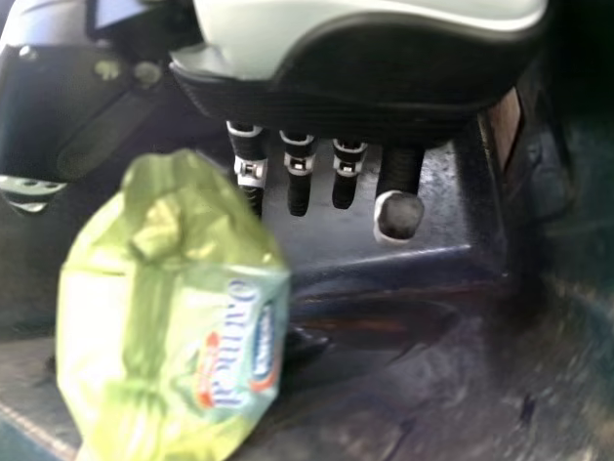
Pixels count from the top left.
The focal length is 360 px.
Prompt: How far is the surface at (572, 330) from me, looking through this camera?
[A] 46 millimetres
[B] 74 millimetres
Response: [B]

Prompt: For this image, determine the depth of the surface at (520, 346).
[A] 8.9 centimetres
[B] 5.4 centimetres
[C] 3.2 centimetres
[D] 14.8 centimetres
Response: [A]

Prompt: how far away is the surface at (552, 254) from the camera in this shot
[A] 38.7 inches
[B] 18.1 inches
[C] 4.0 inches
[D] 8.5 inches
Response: [C]

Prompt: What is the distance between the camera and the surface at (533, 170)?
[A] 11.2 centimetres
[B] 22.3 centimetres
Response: [A]

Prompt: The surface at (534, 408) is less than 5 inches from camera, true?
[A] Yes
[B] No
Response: [A]

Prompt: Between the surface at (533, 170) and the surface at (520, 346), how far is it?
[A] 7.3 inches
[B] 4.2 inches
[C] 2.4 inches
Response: [C]

